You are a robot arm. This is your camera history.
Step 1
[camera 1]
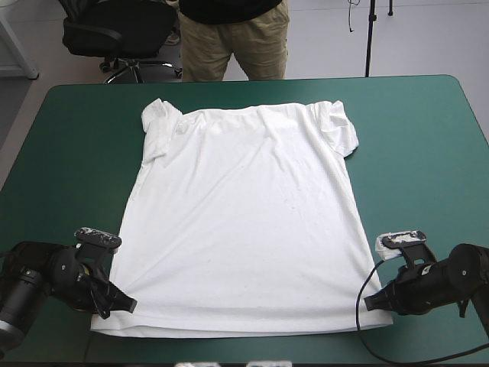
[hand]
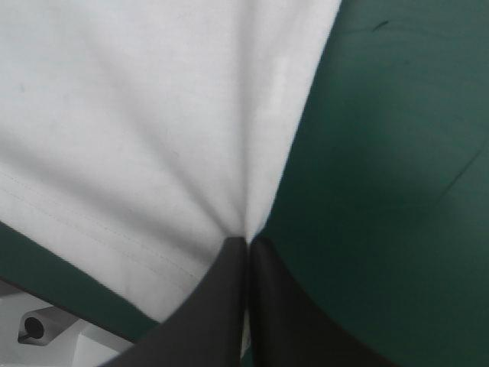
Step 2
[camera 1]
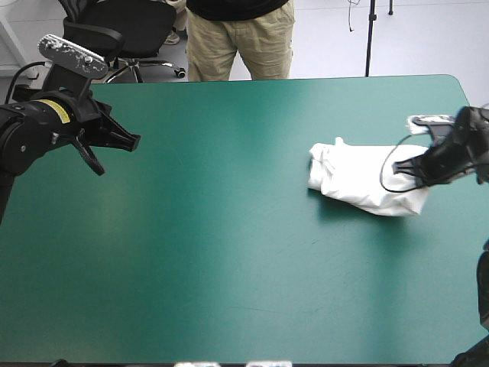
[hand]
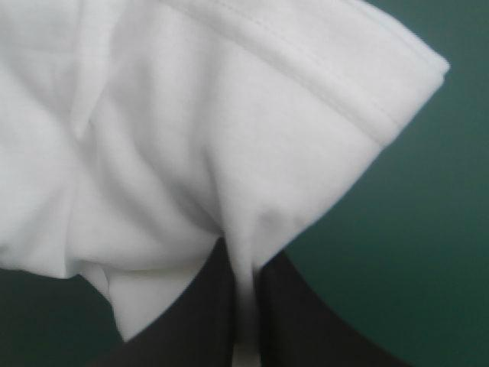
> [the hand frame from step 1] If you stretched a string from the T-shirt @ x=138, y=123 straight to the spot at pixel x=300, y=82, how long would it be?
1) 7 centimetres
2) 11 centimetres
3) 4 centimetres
1
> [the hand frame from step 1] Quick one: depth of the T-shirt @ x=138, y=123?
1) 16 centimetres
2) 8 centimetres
1
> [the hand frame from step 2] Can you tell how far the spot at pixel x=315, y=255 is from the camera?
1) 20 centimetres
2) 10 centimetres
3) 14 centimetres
1
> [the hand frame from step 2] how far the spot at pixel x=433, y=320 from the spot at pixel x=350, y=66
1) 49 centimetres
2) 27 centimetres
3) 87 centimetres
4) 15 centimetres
4
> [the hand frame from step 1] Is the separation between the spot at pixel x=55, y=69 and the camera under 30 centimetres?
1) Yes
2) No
1
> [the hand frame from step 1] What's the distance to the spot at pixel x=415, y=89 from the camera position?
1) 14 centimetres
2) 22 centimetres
1
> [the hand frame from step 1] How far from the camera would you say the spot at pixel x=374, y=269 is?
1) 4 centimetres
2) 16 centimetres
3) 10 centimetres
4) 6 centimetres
2
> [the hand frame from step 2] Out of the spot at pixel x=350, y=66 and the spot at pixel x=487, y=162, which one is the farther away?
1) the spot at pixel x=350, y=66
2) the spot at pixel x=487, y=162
2
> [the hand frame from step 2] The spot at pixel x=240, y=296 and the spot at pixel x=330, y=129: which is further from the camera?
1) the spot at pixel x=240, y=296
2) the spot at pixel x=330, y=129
2
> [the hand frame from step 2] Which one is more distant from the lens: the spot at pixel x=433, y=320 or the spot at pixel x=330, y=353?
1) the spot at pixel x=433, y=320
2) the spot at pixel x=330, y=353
1
